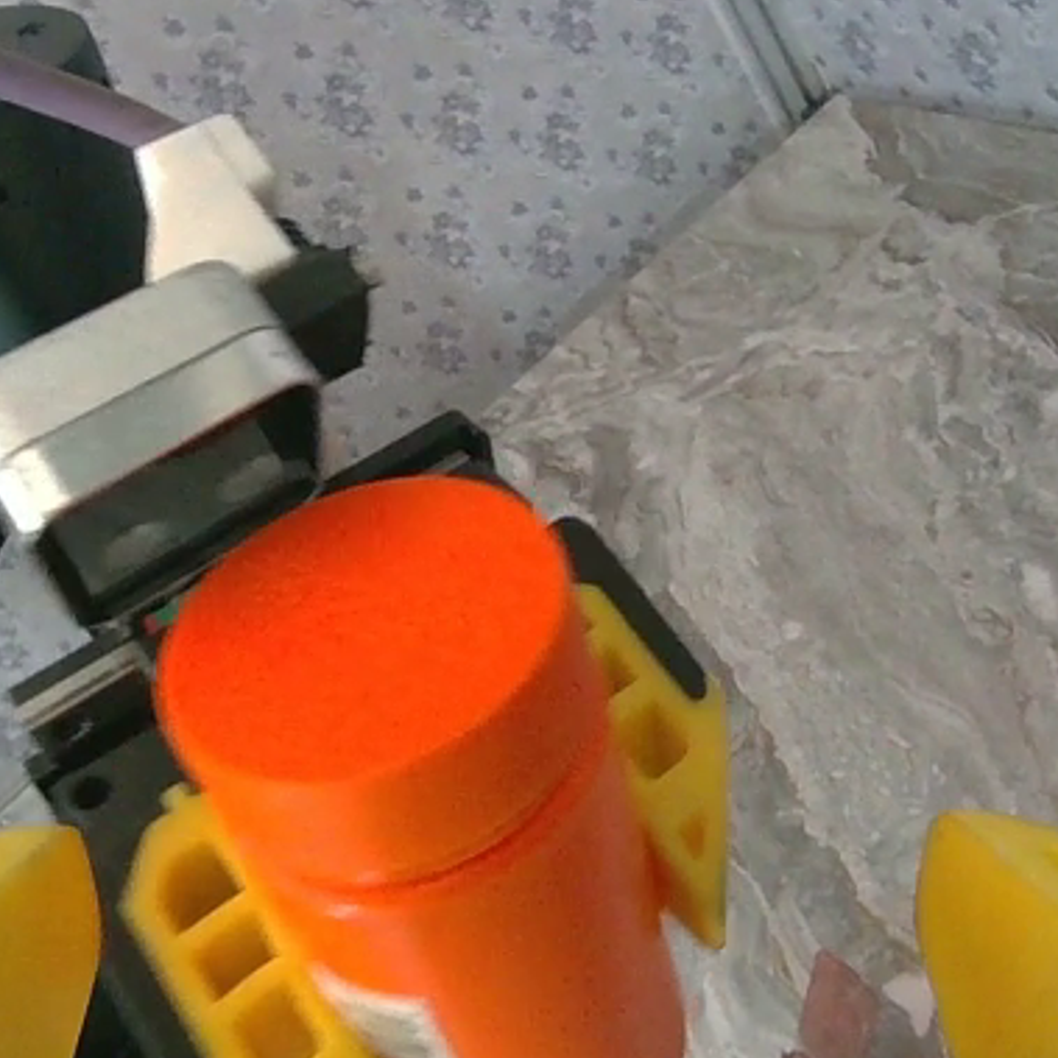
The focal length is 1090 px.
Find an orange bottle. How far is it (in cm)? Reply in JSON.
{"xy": [383, 702], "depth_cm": 11.3}
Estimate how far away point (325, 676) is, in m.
0.117
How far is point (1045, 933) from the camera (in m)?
0.074
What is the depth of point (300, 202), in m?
0.790
